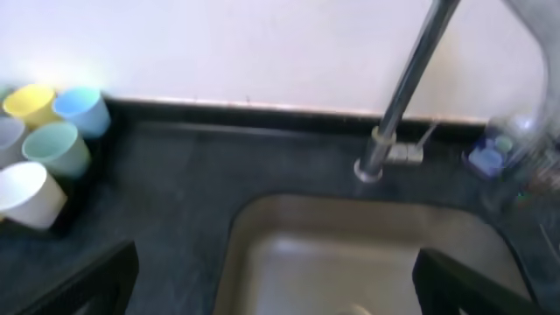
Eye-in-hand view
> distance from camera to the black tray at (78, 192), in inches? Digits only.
17.1
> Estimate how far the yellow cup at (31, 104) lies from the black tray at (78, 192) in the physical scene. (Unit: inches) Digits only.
7.5
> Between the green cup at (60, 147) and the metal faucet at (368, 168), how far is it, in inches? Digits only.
19.4
